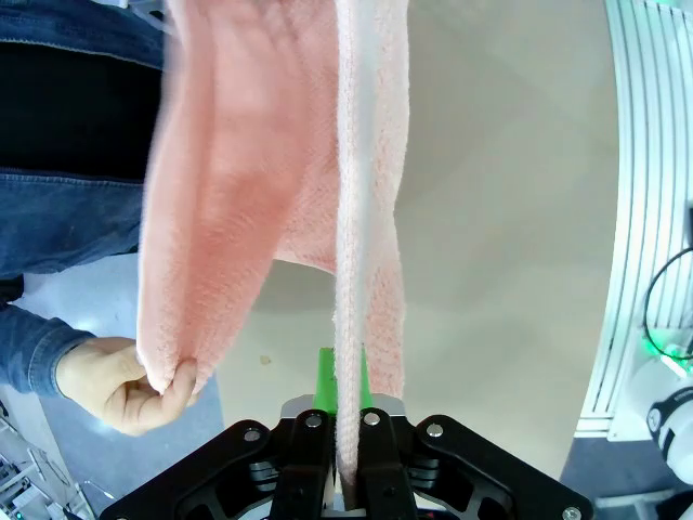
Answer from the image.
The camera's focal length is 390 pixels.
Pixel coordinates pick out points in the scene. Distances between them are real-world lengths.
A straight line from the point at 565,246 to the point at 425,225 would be 188 mm long.
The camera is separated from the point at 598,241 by 434 mm.
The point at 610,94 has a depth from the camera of 387 mm.
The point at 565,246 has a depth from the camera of 448 mm.
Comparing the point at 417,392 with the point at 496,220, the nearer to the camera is the point at 496,220.
